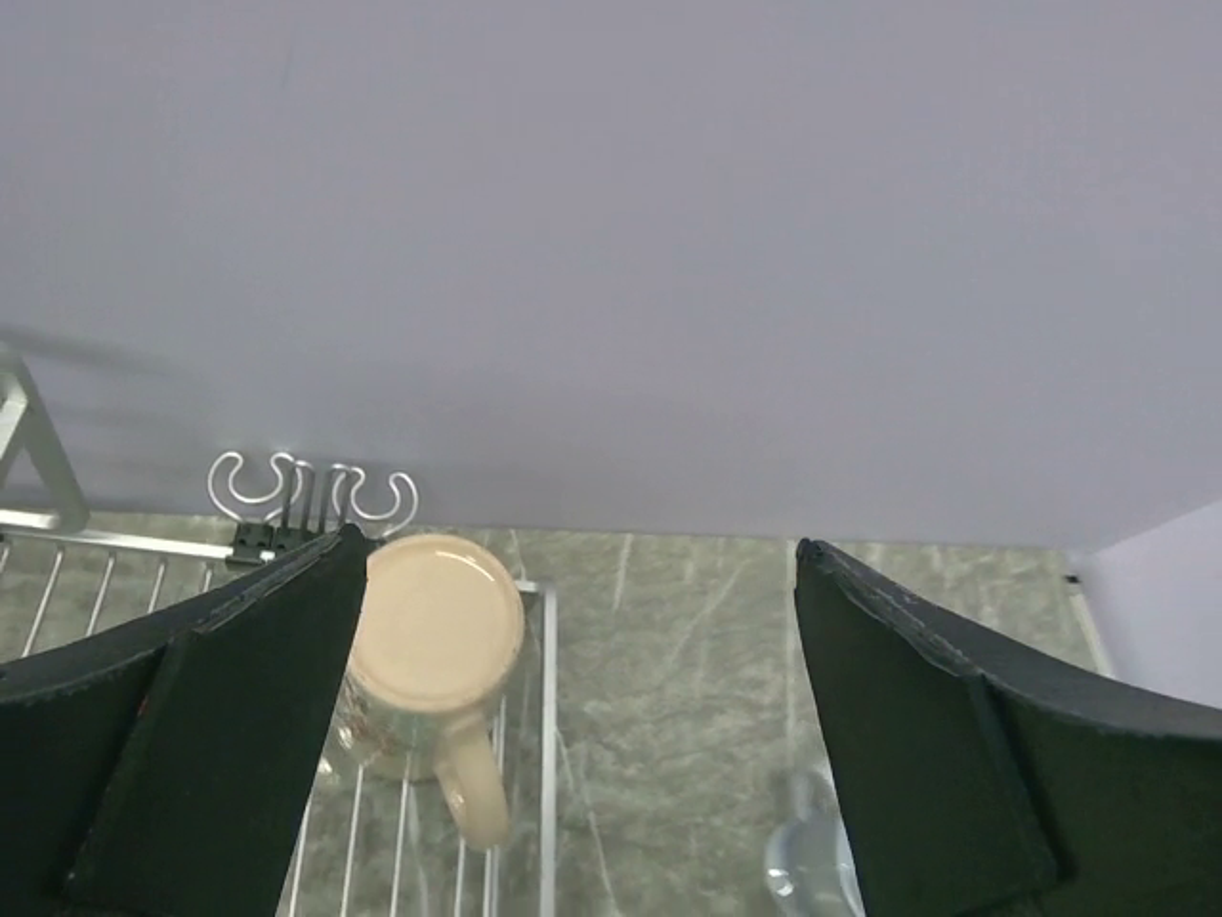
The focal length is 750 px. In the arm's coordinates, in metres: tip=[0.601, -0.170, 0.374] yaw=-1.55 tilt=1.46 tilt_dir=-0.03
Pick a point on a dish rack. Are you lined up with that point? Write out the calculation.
Dish rack: at (379, 845)
Spot straight below the gripper: (398, 757)
Error right in the image: about 0.014 m, after correcting for the viewing angle (in raw pixels, the point is left of the landing spot)
Error up in the image: about -0.022 m
Image right, in the arm's axes = (cos(yaw), sin(yaw)) = (cos(-1.55), sin(-1.55)) = (0.021, -1.000)
Image up, in the arm's axes = (-sin(yaw), cos(yaw)) = (1.000, 0.021)
Move = error right * image right + error up * image up = 0.014 * (0.021, -1.000) + (-0.022) * (1.000, 0.021) = (-0.022, -0.014) m
Target = tip + move = (0.601, -0.170) + (-0.022, -0.014) = (0.579, -0.184) m
Distance to move = sqrt((-0.022)^2 + (-0.014)^2) = 0.026 m
Lined up (within 0.02 m)? 0.026 >= 0.02, so no
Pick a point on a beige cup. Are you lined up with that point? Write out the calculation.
Beige cup: at (443, 621)
Spot straight below the gripper: (398, 757)
Error right in the image: about 0.002 m
Error up in the image: about 0.042 m
Image right, in the arm's axes = (cos(yaw), sin(yaw)) = (cos(-1.55), sin(-1.55)) = (0.021, -1.000)
Image up, in the arm's axes = (-sin(yaw), cos(yaw)) = (1.000, 0.021)
Move = error right * image right + error up * image up = 0.002 * (0.021, -1.000) + 0.042 * (1.000, 0.021) = (0.042, -0.001) m
Target = tip + move = (0.601, -0.170) + (0.042, -0.001) = (0.643, -0.171) m
Distance to move = sqrt(0.042^2 + (-0.001)^2) = 0.042 m
Lined up (within 0.02 m)? 0.042 >= 0.02, so no
